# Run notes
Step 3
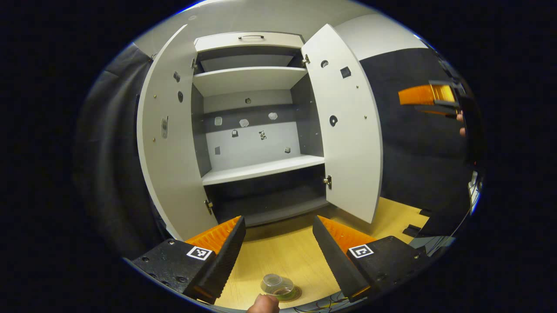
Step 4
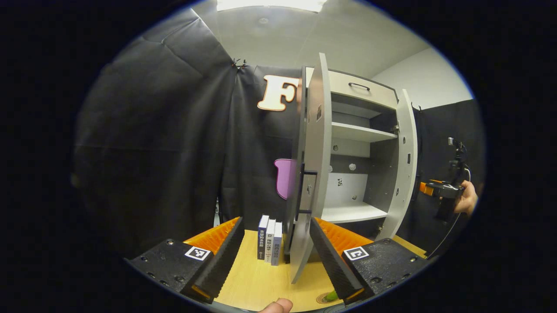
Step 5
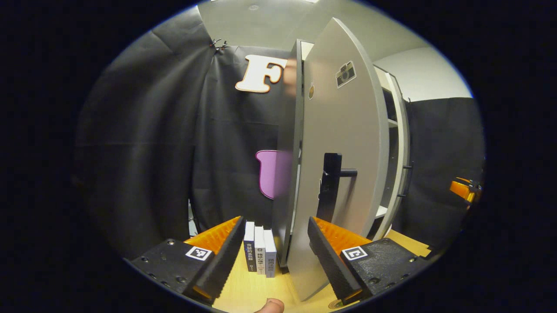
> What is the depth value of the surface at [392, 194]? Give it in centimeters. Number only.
43.8
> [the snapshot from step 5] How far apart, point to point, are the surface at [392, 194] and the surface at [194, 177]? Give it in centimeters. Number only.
89.8
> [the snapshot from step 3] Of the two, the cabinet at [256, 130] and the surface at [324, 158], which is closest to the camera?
surface at [324, 158]
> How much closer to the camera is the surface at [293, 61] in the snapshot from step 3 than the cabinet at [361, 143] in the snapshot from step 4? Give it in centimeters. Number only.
18.2
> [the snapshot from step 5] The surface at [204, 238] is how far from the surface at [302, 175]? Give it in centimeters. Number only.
26.6
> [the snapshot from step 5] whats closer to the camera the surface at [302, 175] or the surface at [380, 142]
surface at [380, 142]
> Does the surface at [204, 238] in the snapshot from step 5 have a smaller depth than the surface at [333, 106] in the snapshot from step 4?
Yes
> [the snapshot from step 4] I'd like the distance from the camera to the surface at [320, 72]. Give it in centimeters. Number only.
24.9
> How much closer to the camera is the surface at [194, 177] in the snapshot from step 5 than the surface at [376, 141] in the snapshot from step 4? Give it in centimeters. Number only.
11.2
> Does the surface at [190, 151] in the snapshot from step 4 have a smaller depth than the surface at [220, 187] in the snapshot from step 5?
Yes
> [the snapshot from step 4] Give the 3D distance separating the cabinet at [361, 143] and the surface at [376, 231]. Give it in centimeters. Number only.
59.3
